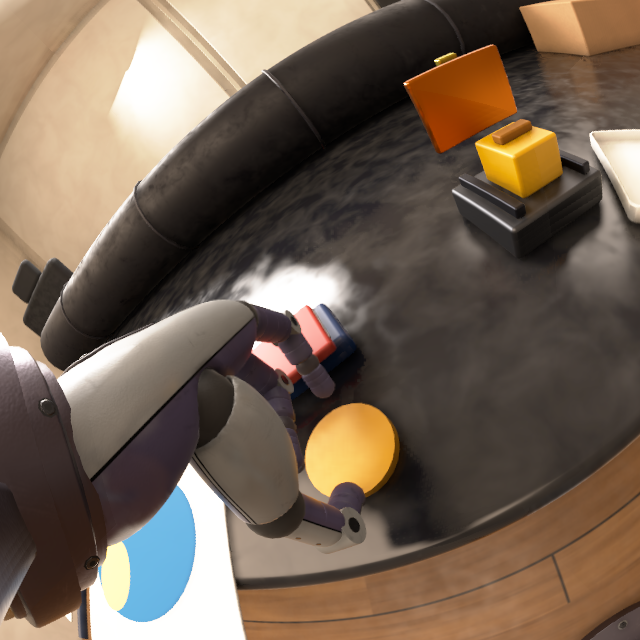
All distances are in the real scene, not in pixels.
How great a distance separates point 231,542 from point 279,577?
2.13 inches

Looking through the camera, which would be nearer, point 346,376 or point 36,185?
point 346,376

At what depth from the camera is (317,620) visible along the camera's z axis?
61.6 cm

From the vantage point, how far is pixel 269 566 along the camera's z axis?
15.4 centimetres

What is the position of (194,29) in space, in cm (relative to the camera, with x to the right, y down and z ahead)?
(-105.1, -243.2, 152.9)

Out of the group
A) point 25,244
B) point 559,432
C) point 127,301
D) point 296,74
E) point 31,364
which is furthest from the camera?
point 25,244

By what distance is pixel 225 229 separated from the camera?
28.75 inches

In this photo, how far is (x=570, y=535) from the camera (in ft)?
1.39

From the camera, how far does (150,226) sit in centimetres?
64.7

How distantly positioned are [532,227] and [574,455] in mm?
149

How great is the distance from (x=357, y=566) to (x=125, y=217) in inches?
33.46

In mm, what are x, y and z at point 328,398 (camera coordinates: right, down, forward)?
(6, 58, 220)

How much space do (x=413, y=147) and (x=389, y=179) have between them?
0.10 meters

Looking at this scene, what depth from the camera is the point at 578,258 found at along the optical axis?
0.15 m

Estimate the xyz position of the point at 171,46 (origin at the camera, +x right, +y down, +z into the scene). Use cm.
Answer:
(-121.8, -224.3, 153.3)

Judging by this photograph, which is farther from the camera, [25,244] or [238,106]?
[25,244]

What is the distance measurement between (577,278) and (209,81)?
109.71 inches

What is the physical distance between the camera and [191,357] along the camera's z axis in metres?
0.08

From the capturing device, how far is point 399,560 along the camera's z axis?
123 mm

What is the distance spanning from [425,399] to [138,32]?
3.13 metres

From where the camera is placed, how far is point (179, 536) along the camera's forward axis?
0.20 metres

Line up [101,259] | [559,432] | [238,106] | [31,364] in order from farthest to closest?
[101,259]
[238,106]
[559,432]
[31,364]

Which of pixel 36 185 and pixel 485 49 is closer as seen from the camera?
pixel 485 49
